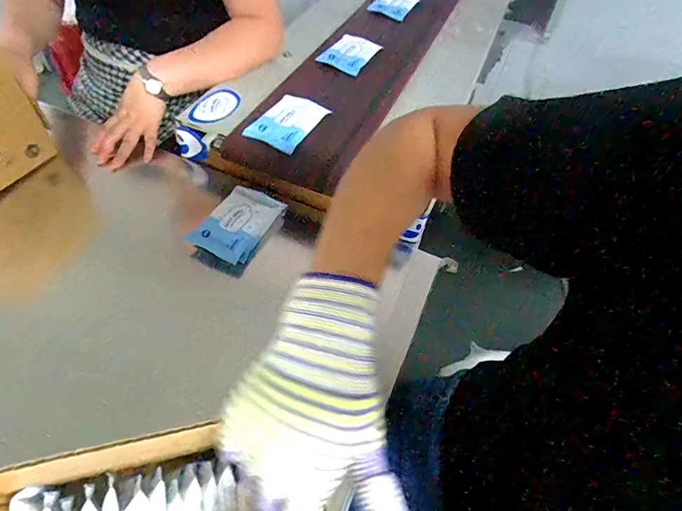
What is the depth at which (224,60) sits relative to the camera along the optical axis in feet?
3.03

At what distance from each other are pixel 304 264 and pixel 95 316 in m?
0.45

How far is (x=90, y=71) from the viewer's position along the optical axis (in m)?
0.97

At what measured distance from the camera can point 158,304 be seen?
2.873 feet

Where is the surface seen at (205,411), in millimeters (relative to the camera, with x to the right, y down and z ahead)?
(-303, 348, 907)

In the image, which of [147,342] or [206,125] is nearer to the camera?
[206,125]

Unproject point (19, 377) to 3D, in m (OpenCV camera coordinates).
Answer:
(-0.626, 0.237, 0.791)

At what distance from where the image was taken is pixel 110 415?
848mm

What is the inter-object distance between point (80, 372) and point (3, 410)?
13.4cm

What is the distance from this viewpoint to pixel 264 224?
63.4cm

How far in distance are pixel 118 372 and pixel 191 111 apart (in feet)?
1.84

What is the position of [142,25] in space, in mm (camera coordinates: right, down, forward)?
(-437, -505, 894)

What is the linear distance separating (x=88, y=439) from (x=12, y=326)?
0.888 feet

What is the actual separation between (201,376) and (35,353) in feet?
1.05

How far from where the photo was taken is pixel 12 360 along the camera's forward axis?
788 mm

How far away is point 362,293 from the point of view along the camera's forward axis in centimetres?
25.2

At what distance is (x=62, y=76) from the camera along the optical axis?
100.8 centimetres

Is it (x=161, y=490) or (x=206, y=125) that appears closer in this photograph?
(x=161, y=490)

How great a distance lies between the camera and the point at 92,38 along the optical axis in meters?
0.93

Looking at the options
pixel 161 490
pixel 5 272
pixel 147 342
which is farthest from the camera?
pixel 147 342

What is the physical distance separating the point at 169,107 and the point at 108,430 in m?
0.66

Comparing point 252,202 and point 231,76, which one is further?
point 231,76

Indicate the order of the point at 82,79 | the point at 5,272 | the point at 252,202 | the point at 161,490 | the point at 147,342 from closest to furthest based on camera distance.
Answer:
1. the point at 161,490
2. the point at 252,202
3. the point at 5,272
4. the point at 147,342
5. the point at 82,79
